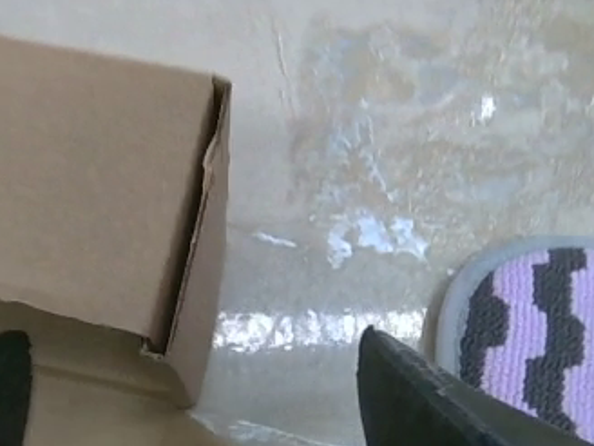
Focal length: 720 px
Can you tell how much farther the camera is from point x=299, y=129 than from point x=131, y=278?
=> Around 113 millimetres deeper.
Is point x=450, y=341 in front of point x=287, y=24, as seen from the camera?
=> yes
Which is closest to the camera between point x=533, y=155 and point x=28, y=169?
=> It looks like point x=28, y=169 is nearer.
So how far away from us is point x=71, y=367 in this picture?
=> The camera is 196 millimetres from point x=71, y=367.
